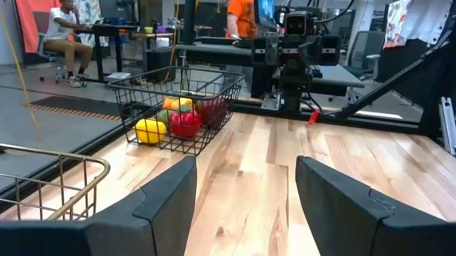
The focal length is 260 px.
Q1. How far ahead, along the approach direction, is the red pepper at 183,120 from the gripper fingers, in centimeters? Use a full sentence.
A1. Counting only the direction the gripper points, the red pepper at 183,120 is ahead of the jaw tips by 41.6 cm.

Q2. lateral offset of the red pepper at 183,120 from the gripper fingers, in centimeters? Use a full sentence.
A2. The side-to-side move that centers the gripper on the red pepper at 183,120 is 9.6 cm left.

